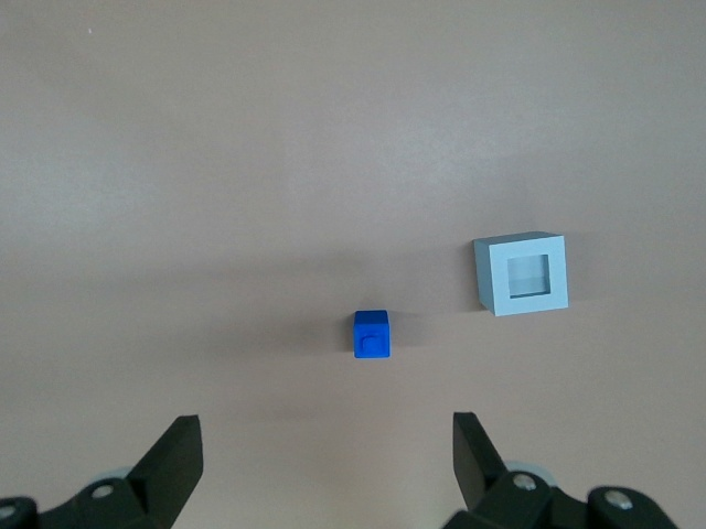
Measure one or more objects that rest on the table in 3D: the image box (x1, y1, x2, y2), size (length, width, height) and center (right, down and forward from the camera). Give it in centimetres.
blue block: [473, 231, 568, 316], [10.0, 9.7, 7.8], [21.4, 0.6, 55.8] cm
blue block: [354, 310, 391, 359], [4.7, 4.4, 7.8], [2.6, 9.1, 57.8] cm

